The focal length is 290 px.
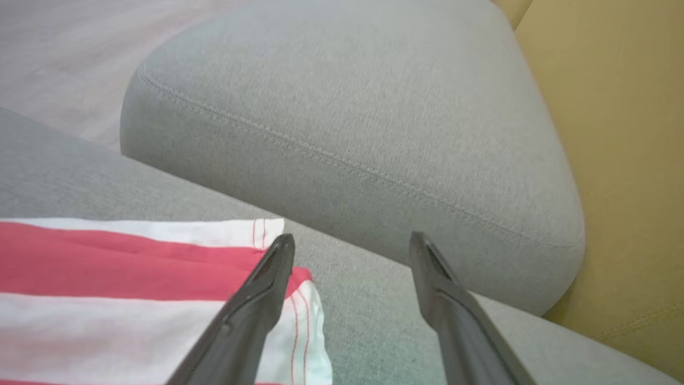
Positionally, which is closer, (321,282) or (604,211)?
(321,282)

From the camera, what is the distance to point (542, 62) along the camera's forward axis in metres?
0.687

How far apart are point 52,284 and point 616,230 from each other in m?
0.472

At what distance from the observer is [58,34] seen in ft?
2.864

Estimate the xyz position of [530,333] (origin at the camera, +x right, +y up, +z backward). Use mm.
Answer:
(123, -92, -178)

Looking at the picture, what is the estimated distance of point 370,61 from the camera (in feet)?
1.206

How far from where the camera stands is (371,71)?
13.95 inches

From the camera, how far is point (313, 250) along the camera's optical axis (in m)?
0.170

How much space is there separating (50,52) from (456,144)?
1.101 meters

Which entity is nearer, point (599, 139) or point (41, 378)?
point (41, 378)

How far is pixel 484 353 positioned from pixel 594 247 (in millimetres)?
379

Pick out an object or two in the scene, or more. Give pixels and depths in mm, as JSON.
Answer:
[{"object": "cushion", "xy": [352, 113], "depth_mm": 305}]

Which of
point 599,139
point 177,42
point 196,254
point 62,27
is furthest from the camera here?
point 62,27

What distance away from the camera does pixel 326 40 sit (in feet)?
1.245

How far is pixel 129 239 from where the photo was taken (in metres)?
0.142

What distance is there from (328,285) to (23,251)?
0.447 feet

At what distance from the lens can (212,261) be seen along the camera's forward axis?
0.143 meters

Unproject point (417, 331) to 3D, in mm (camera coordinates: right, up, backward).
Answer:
(40, -74, -147)
